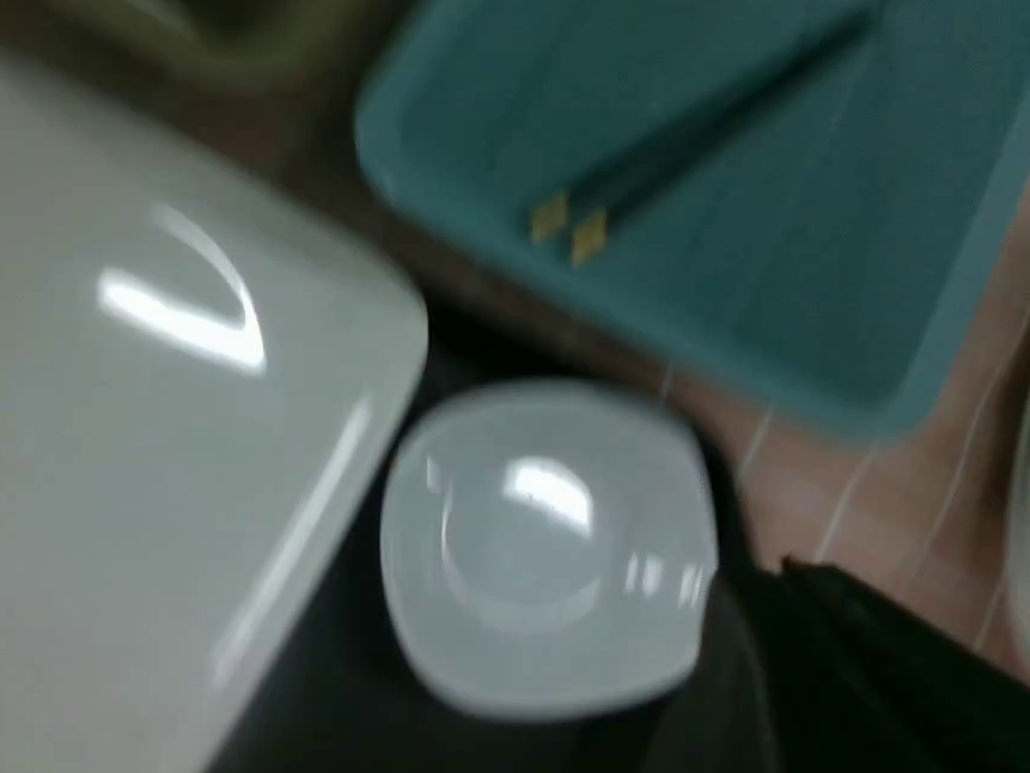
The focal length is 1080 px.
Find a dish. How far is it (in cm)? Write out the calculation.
Pixel: (546, 547)
Edge pixels: (534, 381), (562, 721)
Size in pixels = √((562 - 534)² + (721 - 381)²) = 341 px
Real size ≈ 12.0 cm
Distance from the camera = focal length × real size / size in pixels = 1080 × 12.0 / 341 = 38.0 cm
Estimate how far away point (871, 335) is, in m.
0.352
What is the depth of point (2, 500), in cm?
33.5
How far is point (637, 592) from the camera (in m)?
0.390
